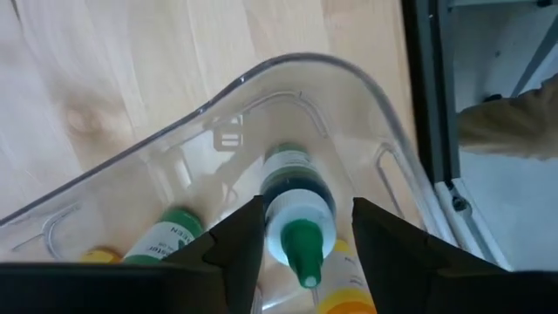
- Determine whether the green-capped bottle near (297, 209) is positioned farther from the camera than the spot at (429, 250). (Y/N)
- Y.
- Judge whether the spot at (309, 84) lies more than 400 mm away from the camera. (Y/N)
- N.
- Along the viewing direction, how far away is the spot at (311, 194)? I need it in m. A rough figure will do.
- About 0.11 m.
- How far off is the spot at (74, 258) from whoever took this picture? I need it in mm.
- Estimated at 216 mm.
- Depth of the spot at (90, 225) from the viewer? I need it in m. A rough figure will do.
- Estimated at 0.21 m.
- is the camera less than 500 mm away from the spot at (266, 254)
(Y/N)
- Y.
